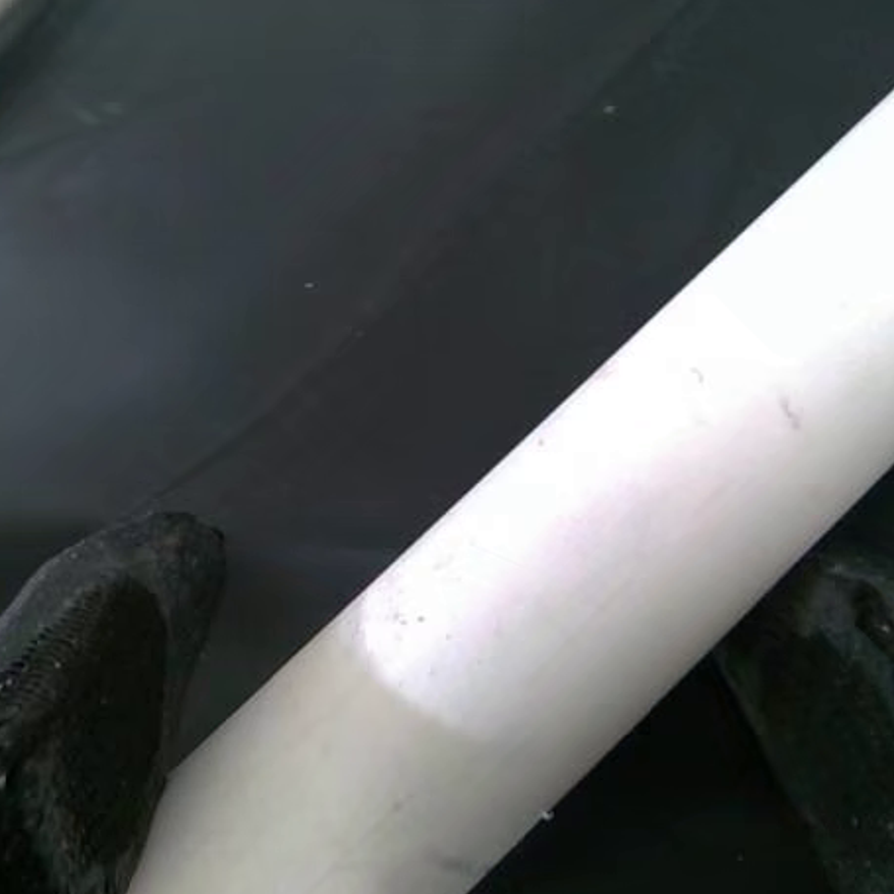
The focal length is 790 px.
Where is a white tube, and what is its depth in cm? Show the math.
Location: (596, 492)
Opposite edges: (546, 421), (736, 619)
Span in pixels = sqrt((736 - 546)^2 + (619 - 421)^2) = 274 px
Real span: about 2.8 cm
Distance from the camera = focal length * real span / span in pixels = 790 * 2.8 / 274 = 8.1 cm
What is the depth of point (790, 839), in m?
0.08
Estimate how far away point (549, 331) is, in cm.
12.3
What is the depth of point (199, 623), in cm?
9.3
